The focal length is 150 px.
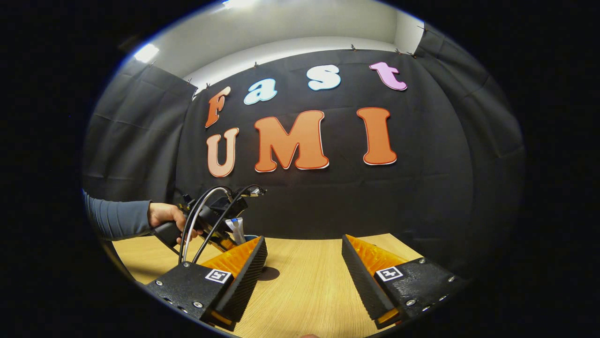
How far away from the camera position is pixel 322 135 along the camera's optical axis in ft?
2.05

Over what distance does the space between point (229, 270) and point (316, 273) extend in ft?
1.14

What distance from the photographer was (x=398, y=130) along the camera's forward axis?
533 mm

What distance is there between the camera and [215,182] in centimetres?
81.2

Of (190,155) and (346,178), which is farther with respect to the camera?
(190,155)

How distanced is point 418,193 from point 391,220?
0.610 ft

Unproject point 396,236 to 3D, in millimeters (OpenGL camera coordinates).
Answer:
(434, -325, -528)

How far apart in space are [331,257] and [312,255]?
67mm

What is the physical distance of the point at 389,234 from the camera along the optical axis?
0.54 m

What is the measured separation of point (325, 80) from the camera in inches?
25.59

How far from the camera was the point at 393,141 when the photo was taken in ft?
1.77

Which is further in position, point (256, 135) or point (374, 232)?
point (256, 135)

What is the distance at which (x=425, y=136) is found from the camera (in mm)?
492

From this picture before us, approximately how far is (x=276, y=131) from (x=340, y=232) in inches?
23.78

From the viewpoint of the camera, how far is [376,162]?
0.56 meters

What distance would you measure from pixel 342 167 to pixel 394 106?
0.43 m

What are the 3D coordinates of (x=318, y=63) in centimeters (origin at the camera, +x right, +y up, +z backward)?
(10.4, 76.0, -67.1)

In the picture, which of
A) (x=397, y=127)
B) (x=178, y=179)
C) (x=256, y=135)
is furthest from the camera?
(x=178, y=179)

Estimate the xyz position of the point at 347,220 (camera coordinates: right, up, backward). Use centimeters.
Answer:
(19.6, -22.7, -59.4)

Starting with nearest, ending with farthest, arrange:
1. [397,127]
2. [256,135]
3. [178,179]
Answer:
[397,127]
[256,135]
[178,179]

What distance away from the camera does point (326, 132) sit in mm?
620

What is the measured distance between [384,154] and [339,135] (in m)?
0.21

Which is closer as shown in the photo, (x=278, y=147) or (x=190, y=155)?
(x=278, y=147)
